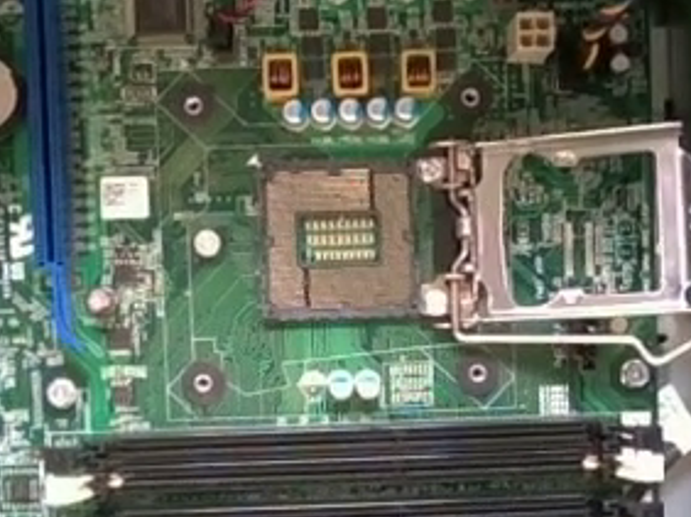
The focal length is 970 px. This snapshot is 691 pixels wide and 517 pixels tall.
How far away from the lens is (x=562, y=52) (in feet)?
0.891

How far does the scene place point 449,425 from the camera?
0.854ft

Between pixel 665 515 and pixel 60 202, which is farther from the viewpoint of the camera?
pixel 665 515

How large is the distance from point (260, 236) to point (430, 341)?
0.055 metres

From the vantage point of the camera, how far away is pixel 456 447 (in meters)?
0.260

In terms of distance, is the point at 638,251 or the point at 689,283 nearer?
the point at 689,283

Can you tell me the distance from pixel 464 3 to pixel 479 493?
13.3 centimetres

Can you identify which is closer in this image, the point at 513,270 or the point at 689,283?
the point at 689,283

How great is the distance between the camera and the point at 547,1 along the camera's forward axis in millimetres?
272

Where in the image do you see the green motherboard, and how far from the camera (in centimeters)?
(216,317), 26.4 centimeters

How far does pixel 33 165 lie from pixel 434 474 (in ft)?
0.445

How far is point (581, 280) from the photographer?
0.269 metres

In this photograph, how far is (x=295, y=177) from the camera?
0.875ft

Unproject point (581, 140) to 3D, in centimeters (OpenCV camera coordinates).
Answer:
(6.1, -3.0, 25.7)

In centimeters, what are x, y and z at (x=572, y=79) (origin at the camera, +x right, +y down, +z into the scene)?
(6.1, -4.8, 27.1)

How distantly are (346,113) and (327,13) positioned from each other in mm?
29

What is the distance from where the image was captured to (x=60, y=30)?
262 mm

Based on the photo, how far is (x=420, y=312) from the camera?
265 mm
